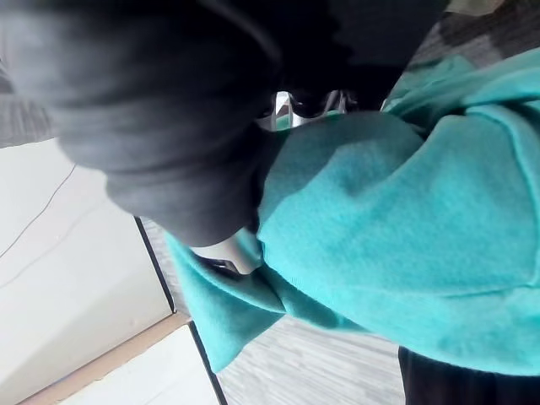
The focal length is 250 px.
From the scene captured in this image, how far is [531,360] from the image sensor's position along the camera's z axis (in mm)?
70

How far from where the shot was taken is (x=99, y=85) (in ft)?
0.14

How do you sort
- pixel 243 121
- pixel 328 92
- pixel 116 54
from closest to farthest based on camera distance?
pixel 116 54 < pixel 243 121 < pixel 328 92

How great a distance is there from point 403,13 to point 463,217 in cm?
5.7

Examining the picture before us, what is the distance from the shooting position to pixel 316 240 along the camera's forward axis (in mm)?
72

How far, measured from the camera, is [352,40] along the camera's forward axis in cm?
7.5

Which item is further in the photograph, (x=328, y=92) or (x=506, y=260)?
(x=328, y=92)

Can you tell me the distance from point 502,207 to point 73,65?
8.4 cm

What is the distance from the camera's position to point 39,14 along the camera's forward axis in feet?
0.11

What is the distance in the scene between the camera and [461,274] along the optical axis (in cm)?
6.0

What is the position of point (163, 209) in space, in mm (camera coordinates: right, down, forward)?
(-26, -1, 65)

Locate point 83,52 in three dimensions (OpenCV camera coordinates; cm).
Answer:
(-2.7, -2.4, 3.7)

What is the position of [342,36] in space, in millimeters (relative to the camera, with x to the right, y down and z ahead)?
(22, -50, 73)

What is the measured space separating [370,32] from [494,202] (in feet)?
0.18

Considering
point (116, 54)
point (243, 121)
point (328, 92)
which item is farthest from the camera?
point (328, 92)

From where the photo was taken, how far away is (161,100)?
0.157 ft

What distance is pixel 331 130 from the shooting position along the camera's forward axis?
0.07m

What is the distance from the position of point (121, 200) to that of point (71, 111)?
0.075ft

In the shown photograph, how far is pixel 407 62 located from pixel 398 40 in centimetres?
1.2

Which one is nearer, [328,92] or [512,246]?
[512,246]

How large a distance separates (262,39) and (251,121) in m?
0.02

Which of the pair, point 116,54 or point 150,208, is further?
point 150,208

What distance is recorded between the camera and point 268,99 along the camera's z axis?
70 mm
